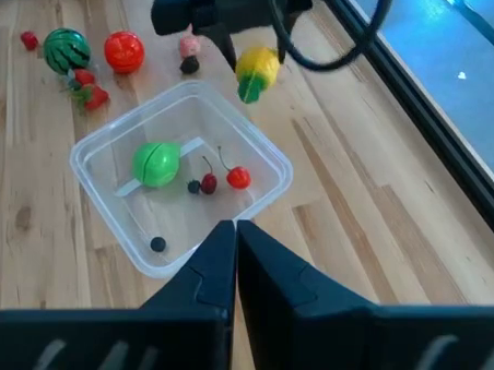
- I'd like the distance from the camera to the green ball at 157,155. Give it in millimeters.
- 376 millimeters
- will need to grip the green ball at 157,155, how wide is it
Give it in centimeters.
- 4.9 centimeters
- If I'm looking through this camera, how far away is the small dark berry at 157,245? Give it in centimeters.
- 36.4 centimeters
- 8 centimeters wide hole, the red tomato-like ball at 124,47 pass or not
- Yep
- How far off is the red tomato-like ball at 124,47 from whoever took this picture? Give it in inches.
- 18.6 inches
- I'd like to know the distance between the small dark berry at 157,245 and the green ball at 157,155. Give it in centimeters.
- 9.4 centimeters
